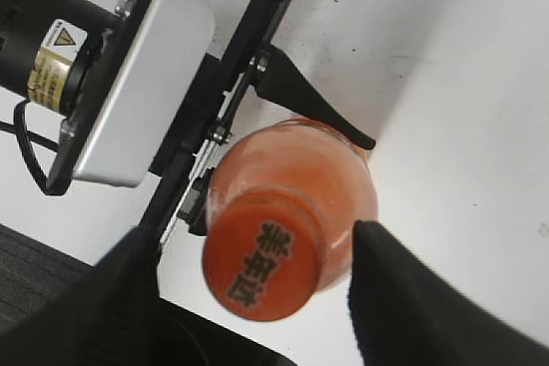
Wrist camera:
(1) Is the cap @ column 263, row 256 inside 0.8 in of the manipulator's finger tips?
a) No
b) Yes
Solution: b
